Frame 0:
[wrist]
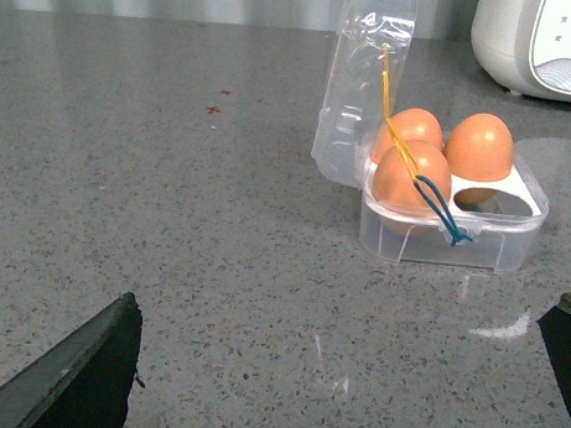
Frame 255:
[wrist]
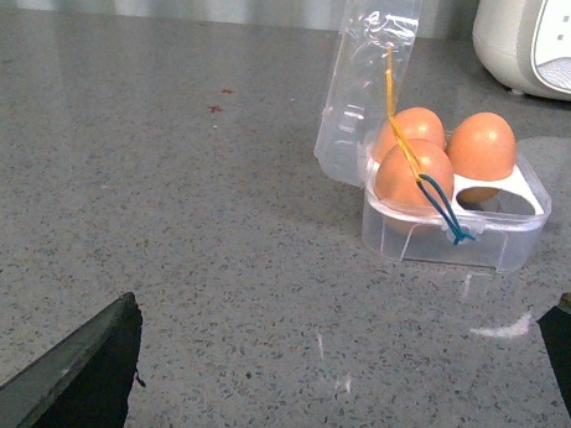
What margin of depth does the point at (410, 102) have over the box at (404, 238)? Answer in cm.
approximately 22.0 cm
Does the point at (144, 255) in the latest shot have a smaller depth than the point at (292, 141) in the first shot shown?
yes
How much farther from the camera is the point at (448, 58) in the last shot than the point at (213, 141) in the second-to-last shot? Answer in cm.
23.1 cm
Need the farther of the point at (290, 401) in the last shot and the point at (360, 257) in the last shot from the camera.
the point at (360, 257) in the last shot
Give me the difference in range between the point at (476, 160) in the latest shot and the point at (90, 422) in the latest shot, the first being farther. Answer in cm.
approximately 19.9 cm
